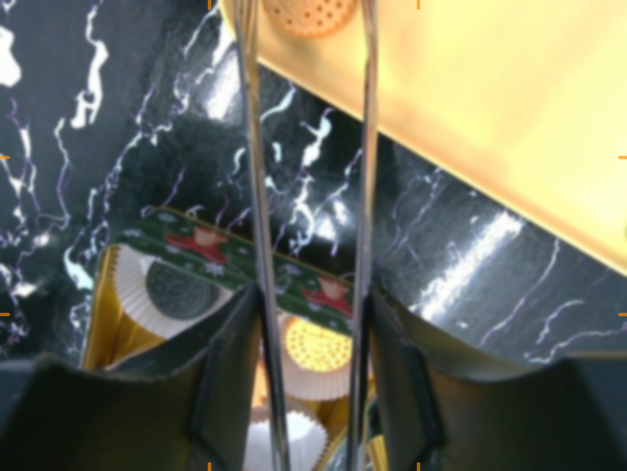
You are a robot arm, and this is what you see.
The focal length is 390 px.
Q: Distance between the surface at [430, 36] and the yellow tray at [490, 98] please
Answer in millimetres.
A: 44 millimeters
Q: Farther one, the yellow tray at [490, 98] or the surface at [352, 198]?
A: the surface at [352, 198]
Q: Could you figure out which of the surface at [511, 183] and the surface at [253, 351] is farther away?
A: the surface at [511, 183]
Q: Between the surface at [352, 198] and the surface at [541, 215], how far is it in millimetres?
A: 107 millimeters
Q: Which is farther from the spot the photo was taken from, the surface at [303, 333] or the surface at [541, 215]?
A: the surface at [303, 333]
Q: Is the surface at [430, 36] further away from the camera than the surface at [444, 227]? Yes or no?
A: no
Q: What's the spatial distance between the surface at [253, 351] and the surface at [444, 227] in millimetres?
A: 151 millimeters
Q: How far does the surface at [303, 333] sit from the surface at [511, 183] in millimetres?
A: 154 millimeters
